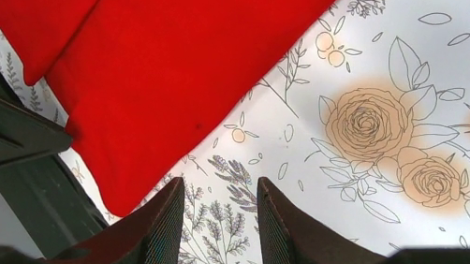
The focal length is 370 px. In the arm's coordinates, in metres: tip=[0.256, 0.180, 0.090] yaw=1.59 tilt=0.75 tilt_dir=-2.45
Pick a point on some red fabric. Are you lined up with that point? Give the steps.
Red fabric: pixel (171, 45)
Where the gripper would land if lowered straight down: (288, 135)
Error right in the picture ≈ -0.078 m
Error up in the picture ≈ 0.049 m
Picture right, in the arm's axes = (cos(yaw), sin(yaw)) = (cos(1.59), sin(1.59)) = (-0.019, 1.000)
Picture up, in the arm's axes = (-sin(yaw), cos(yaw)) = (-1.000, -0.019)
Move = error right * picture right + error up * picture up = -0.078 * (-0.019, 1.000) + 0.049 * (-1.000, -0.019) = (-0.048, -0.079) m
Target = tip + move = (0.256, 0.180) + (-0.048, -0.079) = (0.208, 0.101) m
Length of the move = sqrt((-0.048)^2 + (-0.079)^2) = 0.092 m
Lined up (within 0.02 m)? 0.092 >= 0.02, so no
